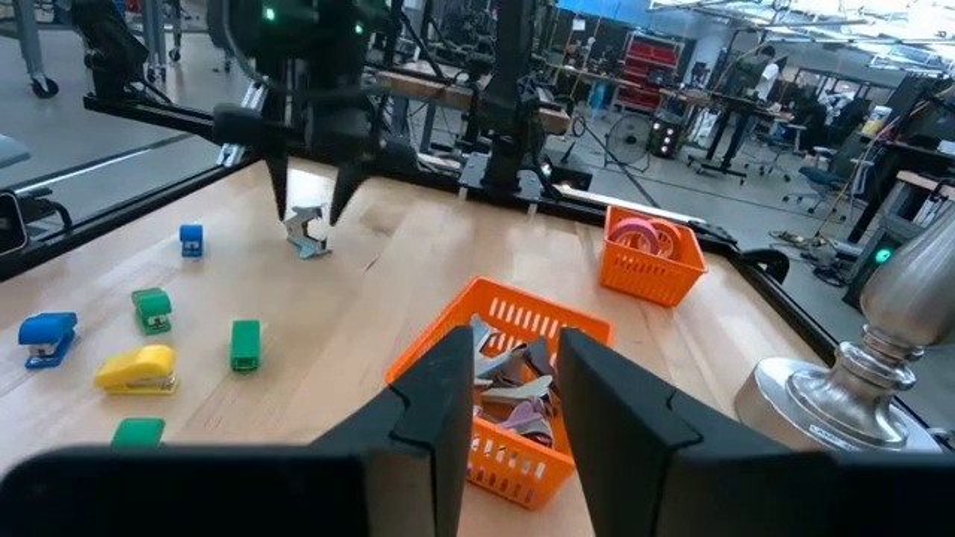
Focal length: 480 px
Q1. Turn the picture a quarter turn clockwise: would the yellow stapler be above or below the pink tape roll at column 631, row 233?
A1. Above.

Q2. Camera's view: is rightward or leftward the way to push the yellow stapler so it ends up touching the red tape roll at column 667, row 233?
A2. Rightward.

